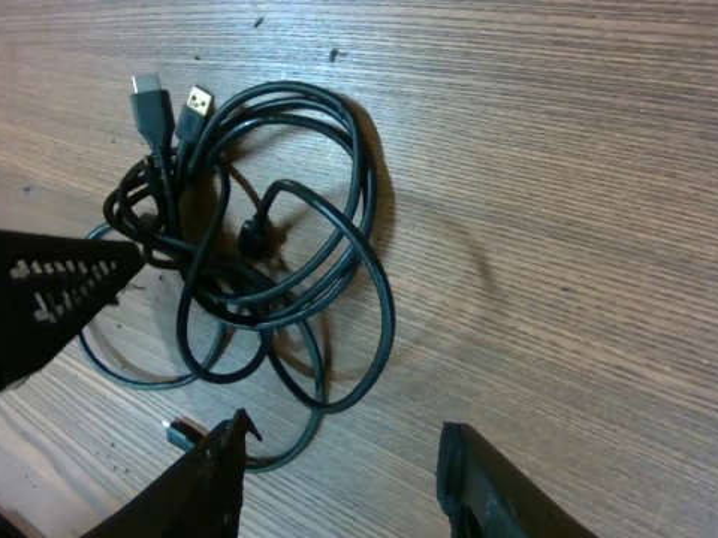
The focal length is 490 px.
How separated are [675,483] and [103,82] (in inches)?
15.49

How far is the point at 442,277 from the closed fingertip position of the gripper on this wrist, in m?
0.150

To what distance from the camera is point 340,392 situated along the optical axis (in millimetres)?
272

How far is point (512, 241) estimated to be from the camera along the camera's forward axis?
0.717ft

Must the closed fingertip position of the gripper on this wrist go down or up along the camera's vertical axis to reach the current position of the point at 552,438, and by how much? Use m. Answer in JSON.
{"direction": "down", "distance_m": 0.043}

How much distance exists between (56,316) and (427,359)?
0.176 metres

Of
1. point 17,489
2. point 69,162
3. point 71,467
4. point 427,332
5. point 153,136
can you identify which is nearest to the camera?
point 427,332

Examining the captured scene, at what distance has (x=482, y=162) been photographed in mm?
220

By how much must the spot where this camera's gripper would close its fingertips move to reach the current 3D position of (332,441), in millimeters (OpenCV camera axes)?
(-13, 65, 184)

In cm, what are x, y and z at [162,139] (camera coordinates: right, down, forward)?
(-11.3, -7.4, 27.4)

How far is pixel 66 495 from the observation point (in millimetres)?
419

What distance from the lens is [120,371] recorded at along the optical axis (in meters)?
0.359

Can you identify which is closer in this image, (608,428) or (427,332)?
(608,428)

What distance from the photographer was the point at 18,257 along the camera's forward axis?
0.207m

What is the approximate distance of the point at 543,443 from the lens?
0.224 metres

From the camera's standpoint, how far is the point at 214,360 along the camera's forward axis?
312mm

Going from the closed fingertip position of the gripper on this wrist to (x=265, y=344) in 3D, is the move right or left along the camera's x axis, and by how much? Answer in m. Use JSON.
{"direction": "left", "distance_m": 0.052}

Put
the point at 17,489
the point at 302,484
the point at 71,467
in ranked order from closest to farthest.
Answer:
the point at 302,484 → the point at 71,467 → the point at 17,489

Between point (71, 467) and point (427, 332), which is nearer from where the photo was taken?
point (427, 332)

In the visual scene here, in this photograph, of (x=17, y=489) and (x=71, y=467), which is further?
(x=17, y=489)

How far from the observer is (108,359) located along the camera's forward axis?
1.192 ft

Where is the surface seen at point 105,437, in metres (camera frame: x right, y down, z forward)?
(-0.202, 0.134, 0.380)

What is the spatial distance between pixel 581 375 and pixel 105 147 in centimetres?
32.6

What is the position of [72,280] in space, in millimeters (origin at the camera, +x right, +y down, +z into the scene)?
(-138, 5, 229)

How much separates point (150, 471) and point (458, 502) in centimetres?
34.4

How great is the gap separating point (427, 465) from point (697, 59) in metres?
0.214

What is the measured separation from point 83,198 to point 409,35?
0.869 ft
